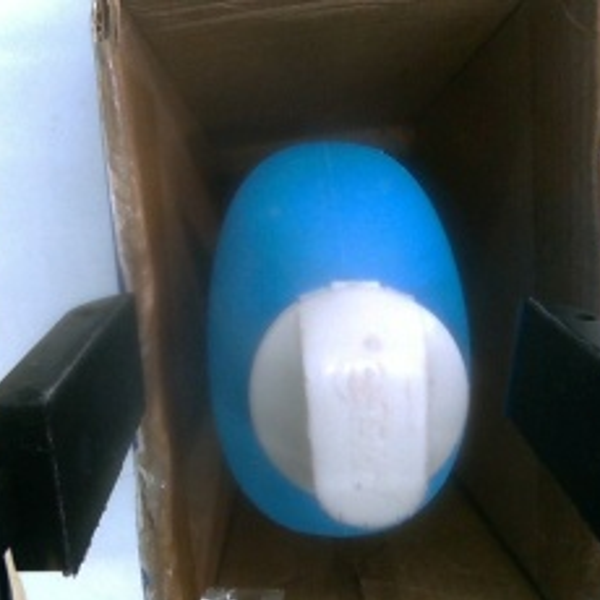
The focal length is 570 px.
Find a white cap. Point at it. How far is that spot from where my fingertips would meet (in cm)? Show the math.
Where the fingertips would meet: pixel (317, 351), depth ≈ 11.4 cm
White cap: pixel (358, 379), depth ≈ 7.5 cm
Ahead = object depth − fingertip depth = 7.5 − 11.4 = -3.9 cm
Right of the fingertips ≈ 0.2 cm
Down from the fingertips ≈ 0.1 cm
Total distance = √(ahead² + right² + down²) = √((-3.9)² + 0.2² + 0.1²) = 3.9 cm
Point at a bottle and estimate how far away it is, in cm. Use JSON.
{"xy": [335, 306], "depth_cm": 8.1}
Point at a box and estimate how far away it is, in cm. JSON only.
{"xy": [470, 84], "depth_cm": 16.9}
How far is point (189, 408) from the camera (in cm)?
14.4
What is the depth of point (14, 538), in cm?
7.0
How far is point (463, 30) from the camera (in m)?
0.144
